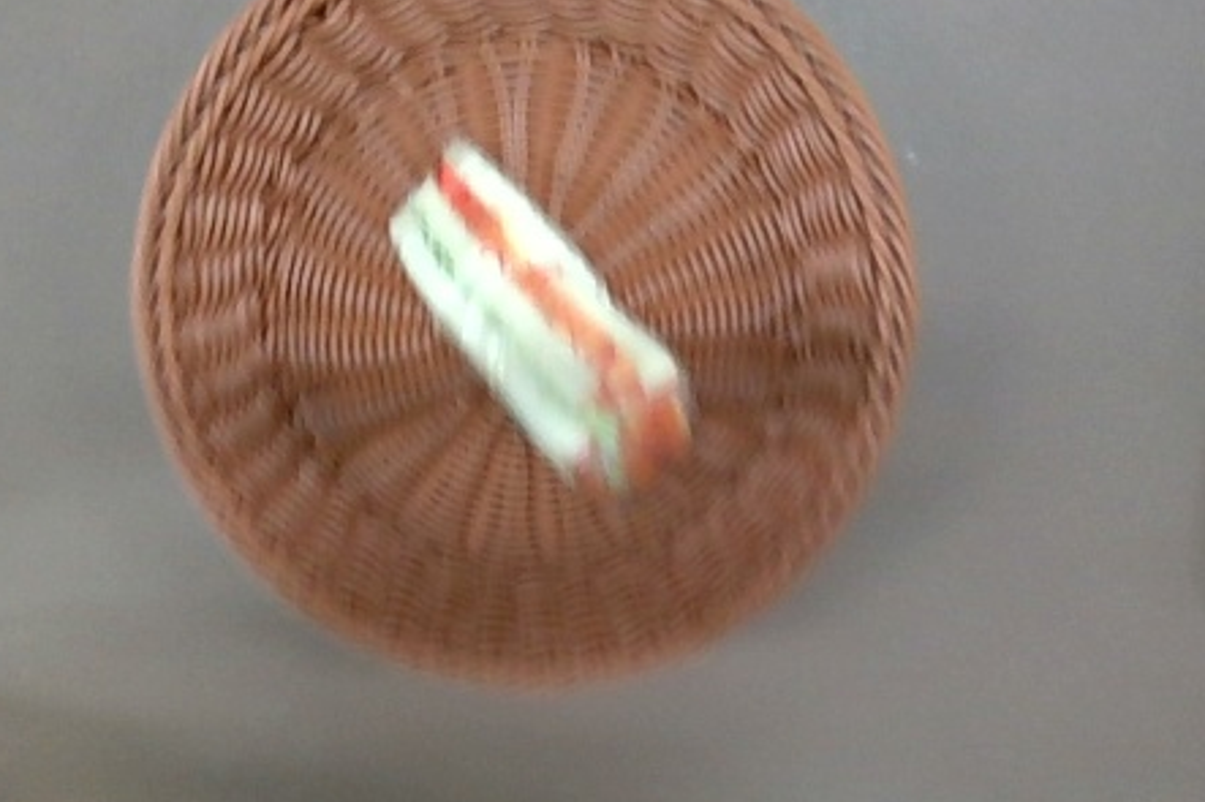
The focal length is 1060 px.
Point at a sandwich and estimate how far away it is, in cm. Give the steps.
Position in the image: (534, 314)
Opposite edges: (479, 374), (593, 272)
Span in pixels = sqrt((593 - 479)**2 + (374 - 272)**2) = 153 px
Actual span ~ 5.1 cm
Distance from the camera = focal length * actual span / span in pixels = 1060 * 5.1 / 153 = 35.3 cm
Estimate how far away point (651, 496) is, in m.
0.456
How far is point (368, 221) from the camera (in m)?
0.422
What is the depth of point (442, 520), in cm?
46.1
